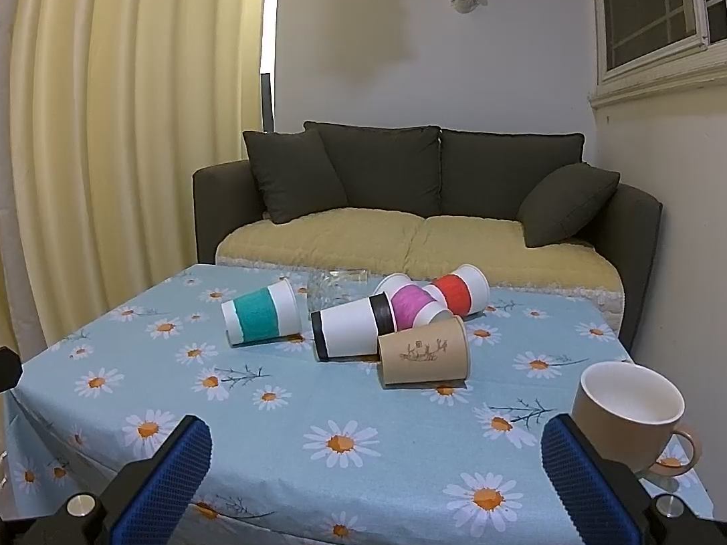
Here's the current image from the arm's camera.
Operator: Of the teal-sleeved cup located at <263, 312> or the red-sleeved cup located at <459, 290>, which would a left-moving sweep hit last?
Robot: the teal-sleeved cup
Operator: To nest the red-sleeved cup located at <459, 290> onto the teal-sleeved cup located at <263, 312>, which horizontal direction must the red-sleeved cup located at <459, 290> move as the camera sees it: left or right?
Robot: left
